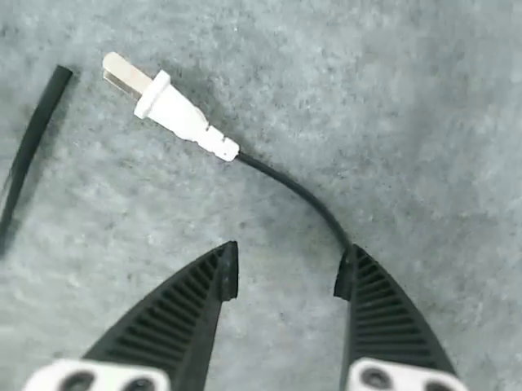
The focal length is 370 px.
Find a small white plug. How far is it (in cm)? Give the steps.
Location: (161, 103)
Endpoints: (111, 53), (207, 151)
Size in pixels = √((207 − 111)² + (151 − 53)²) = 137 px
Real size ≈ 5.2 cm
Depth = focal length × real size / size in pixels = 370 × 5.2 / 137 = 14.0 cm
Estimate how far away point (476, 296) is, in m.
0.18
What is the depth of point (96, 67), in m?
0.15
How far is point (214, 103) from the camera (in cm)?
15.4
